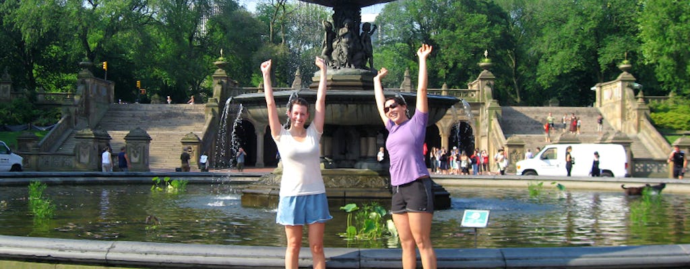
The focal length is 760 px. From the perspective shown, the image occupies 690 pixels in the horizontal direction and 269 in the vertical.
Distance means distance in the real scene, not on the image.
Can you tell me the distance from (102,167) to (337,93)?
1766 centimetres

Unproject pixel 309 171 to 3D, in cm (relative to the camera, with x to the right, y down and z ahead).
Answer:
(-26, 28, 558)

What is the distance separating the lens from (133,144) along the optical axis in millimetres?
29328

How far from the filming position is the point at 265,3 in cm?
7625

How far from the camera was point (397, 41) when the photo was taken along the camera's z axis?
222 feet

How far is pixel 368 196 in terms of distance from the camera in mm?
12109

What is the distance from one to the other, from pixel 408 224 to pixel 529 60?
211 ft

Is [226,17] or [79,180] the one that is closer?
[79,180]

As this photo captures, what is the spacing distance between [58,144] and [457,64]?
35.6 m

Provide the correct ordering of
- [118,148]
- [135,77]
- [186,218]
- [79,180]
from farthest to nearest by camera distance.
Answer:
[135,77]
[118,148]
[79,180]
[186,218]

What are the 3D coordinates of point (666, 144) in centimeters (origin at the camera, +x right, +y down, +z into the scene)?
(1629, 53, 3838)

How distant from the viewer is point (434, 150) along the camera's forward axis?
36688 mm

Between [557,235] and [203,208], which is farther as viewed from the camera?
[203,208]

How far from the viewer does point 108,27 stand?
55594 mm

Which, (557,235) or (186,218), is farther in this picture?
(186,218)

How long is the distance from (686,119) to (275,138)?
43664 mm

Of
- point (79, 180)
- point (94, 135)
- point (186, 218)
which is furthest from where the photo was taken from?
point (94, 135)

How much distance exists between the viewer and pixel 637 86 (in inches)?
1751

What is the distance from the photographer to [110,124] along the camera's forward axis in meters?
43.6

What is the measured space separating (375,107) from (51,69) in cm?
5223

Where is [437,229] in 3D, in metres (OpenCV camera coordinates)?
(1.13, 1.16, 9.19)

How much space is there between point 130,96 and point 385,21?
23328 millimetres

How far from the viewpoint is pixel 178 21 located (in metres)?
61.6
